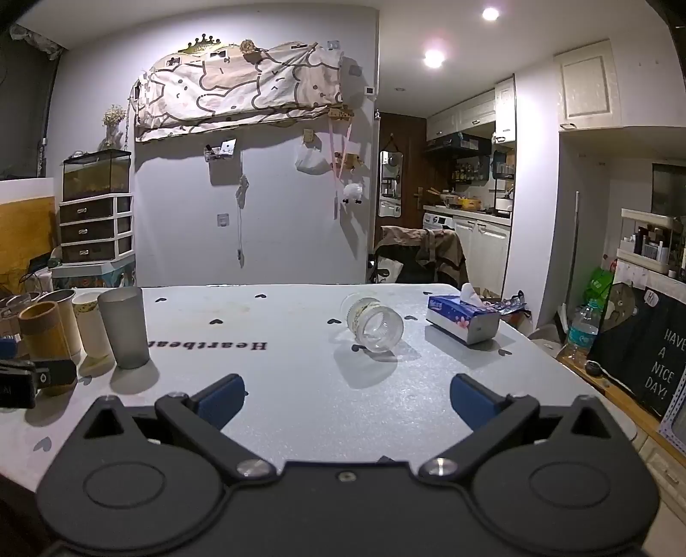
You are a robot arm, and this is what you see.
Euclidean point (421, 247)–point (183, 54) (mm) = 1493
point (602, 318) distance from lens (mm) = 1273
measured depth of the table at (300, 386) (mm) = 407
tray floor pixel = Not found
